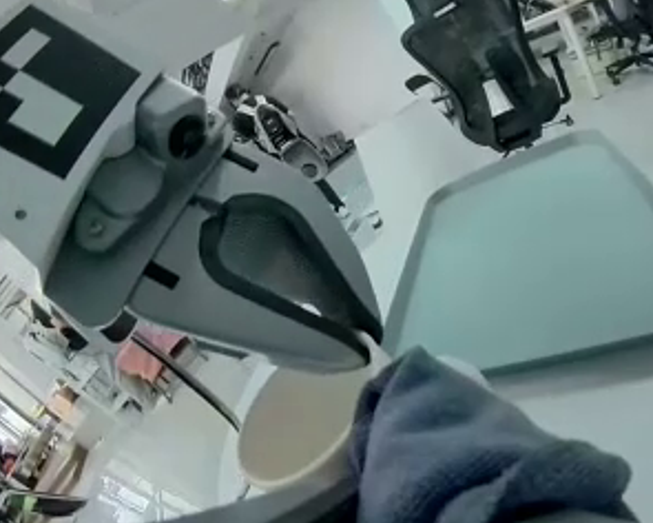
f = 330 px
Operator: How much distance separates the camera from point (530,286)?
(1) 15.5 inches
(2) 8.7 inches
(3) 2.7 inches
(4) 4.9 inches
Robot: 2
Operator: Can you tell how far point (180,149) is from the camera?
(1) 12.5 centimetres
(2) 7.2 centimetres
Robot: 1
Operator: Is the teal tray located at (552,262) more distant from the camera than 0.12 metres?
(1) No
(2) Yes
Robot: 2
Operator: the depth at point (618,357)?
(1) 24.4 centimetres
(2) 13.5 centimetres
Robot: 2
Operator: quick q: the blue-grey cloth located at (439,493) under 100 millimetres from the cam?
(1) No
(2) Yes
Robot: 2
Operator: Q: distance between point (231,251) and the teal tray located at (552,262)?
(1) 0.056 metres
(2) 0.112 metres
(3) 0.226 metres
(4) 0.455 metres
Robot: 3
